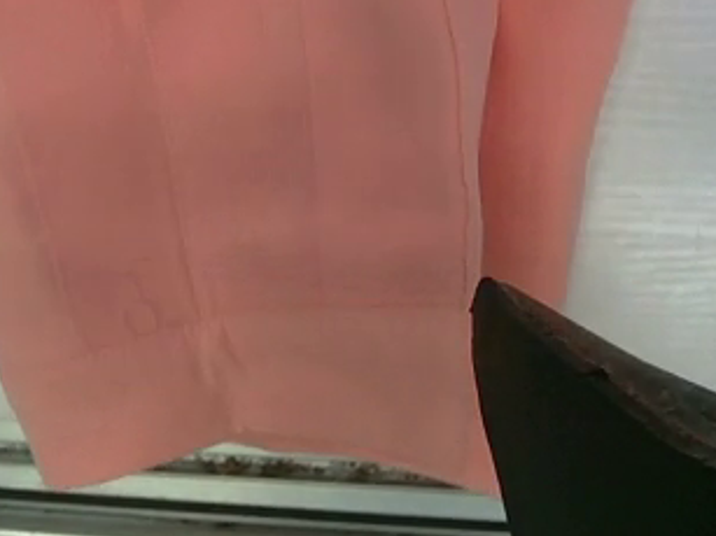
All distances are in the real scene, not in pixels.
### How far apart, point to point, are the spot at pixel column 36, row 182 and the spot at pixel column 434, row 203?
11.5 centimetres

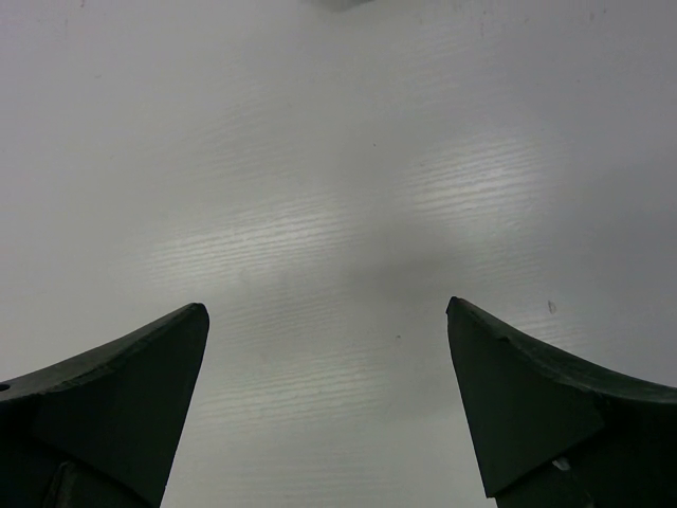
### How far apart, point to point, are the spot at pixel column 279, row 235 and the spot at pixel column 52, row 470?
20.7 centimetres

